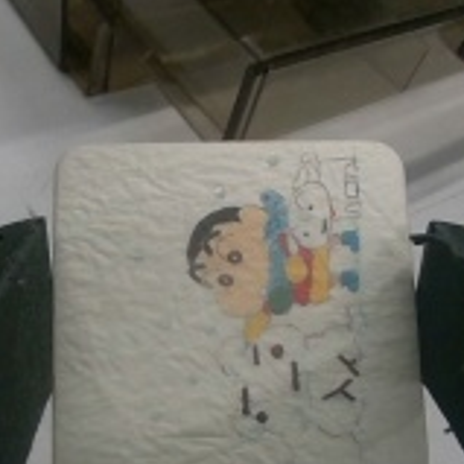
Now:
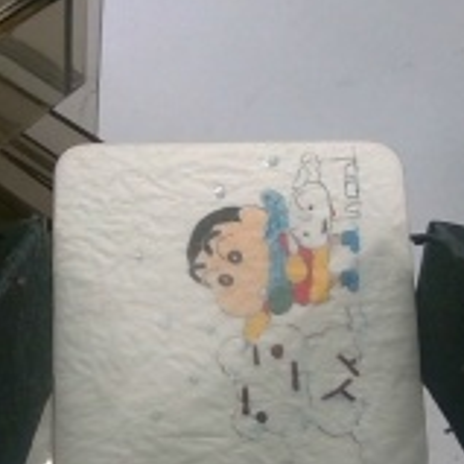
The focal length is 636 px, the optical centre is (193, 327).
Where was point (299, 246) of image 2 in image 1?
moved
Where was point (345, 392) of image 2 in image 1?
moved
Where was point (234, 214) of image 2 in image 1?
moved
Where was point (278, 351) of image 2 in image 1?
moved
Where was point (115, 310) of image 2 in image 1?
moved
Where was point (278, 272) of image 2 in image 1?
moved
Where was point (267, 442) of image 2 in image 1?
moved
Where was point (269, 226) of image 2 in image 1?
moved
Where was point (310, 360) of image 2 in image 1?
moved
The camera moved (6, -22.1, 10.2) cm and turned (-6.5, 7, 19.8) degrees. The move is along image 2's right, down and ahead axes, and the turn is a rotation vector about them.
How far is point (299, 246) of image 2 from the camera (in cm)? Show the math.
Same point in image 1: it moved, so can't triangulate
Depth by eye ≈ 11.0 cm
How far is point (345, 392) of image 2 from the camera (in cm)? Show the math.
Same point in image 1: it moved, so can't triangulate
Depth by eye ≈ 10.6 cm
